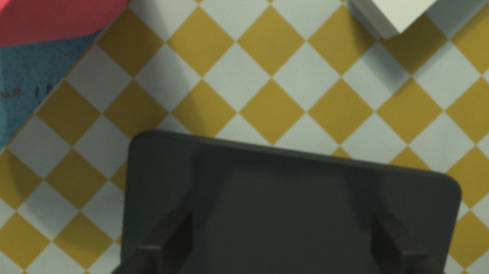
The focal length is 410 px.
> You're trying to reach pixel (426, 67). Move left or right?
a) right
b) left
a)
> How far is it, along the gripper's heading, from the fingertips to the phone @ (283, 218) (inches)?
0.5 inches
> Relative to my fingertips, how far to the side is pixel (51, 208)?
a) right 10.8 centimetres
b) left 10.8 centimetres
b)
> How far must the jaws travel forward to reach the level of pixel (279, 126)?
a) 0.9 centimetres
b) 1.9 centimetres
b)
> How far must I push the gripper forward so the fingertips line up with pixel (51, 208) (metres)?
0.021 metres
